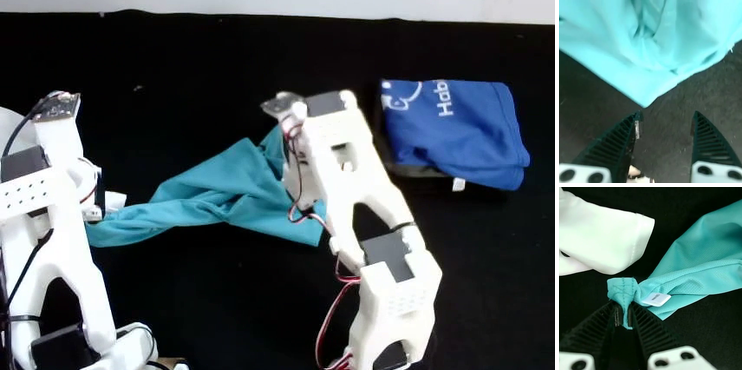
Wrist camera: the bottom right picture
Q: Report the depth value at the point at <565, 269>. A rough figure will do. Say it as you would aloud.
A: seventeen centimetres
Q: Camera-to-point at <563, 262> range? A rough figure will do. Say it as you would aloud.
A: seventeen centimetres
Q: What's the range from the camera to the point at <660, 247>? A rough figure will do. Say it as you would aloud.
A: eighteen centimetres
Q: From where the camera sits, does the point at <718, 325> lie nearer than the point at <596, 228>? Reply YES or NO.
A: NO
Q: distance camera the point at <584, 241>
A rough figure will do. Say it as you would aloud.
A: fifteen centimetres
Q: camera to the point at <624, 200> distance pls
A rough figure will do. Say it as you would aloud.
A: seventeen centimetres
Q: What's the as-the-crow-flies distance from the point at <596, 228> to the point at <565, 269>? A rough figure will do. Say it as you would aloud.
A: five centimetres
